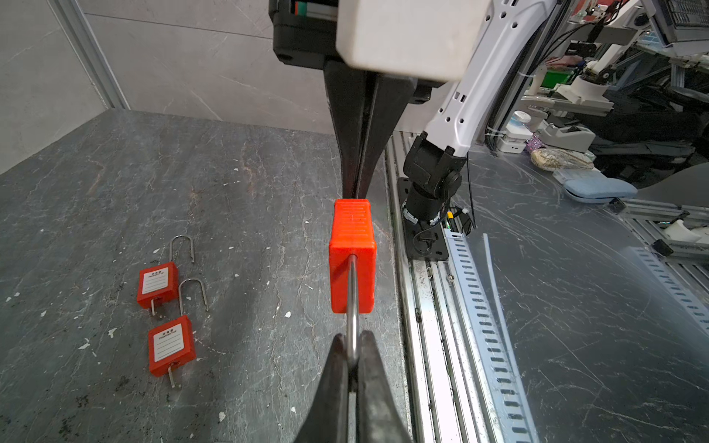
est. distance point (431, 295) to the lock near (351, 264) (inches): 12.4
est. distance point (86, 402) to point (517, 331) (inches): 20.0
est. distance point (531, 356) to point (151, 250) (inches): 21.8
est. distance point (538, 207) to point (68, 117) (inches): 42.2
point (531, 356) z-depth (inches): 12.8
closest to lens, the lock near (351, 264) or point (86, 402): lock near (351, 264)
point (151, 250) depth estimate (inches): 14.7
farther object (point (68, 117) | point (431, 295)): point (68, 117)
